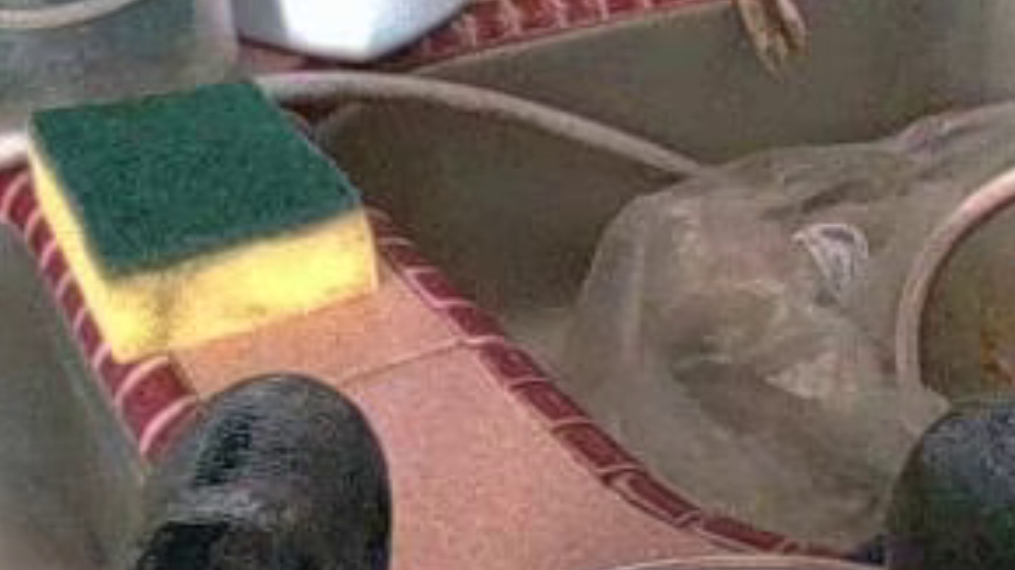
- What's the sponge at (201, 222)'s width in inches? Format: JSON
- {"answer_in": 2.8}
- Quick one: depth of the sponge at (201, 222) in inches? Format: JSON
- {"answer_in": 13.5}
